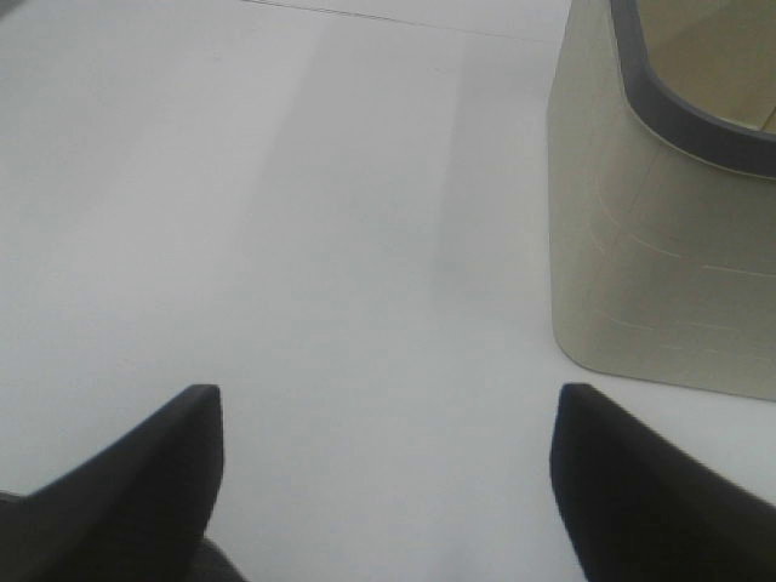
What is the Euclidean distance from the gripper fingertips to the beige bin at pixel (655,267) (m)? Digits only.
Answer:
0.238
